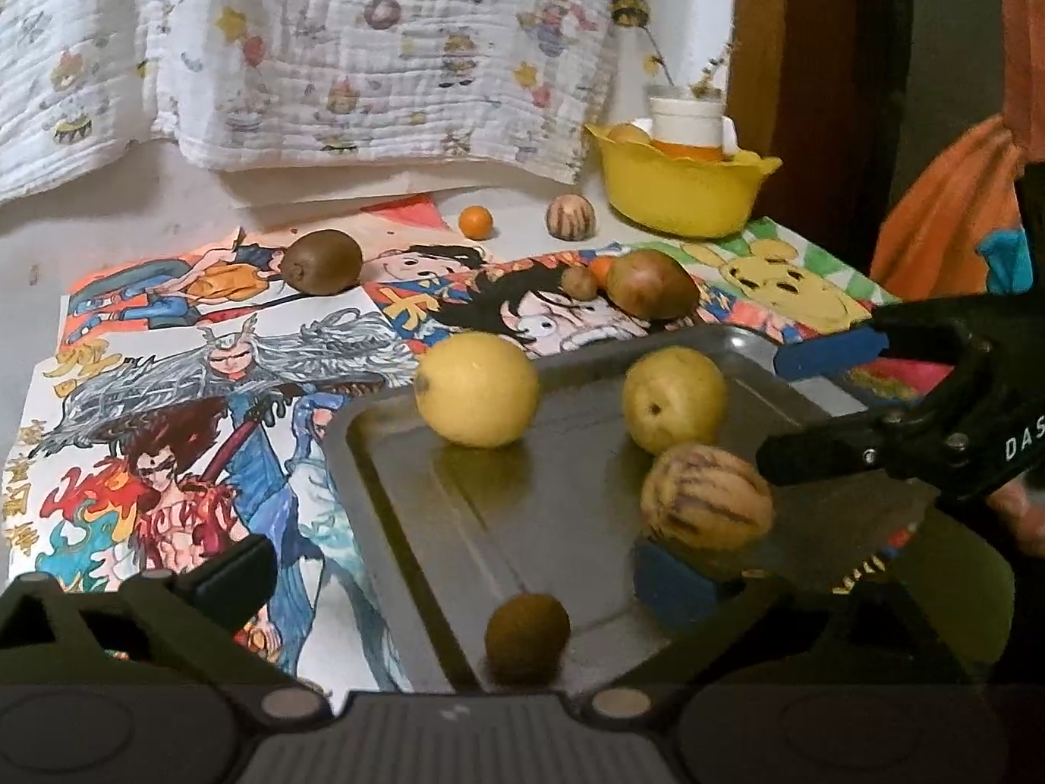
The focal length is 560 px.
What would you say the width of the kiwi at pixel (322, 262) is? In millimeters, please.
64mm
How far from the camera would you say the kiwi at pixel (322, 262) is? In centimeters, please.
39.8cm
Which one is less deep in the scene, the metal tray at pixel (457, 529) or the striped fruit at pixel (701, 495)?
the striped fruit
